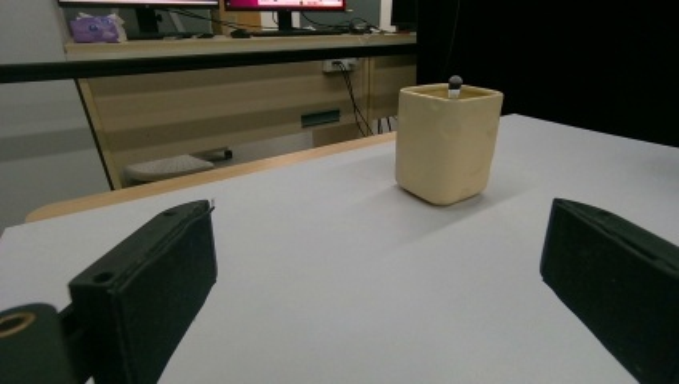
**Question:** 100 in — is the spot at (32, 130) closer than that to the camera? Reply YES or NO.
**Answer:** YES

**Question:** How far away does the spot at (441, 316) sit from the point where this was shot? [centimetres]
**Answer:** It's about 22.6 cm away.

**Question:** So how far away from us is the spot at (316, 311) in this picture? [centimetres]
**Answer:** It's about 23.1 cm away.

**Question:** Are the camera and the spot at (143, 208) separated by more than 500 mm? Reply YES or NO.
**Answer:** NO

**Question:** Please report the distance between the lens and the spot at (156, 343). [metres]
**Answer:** The spot at (156, 343) sits about 0.066 m away.

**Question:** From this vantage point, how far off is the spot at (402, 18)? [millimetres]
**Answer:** Estimated at 2136 mm.

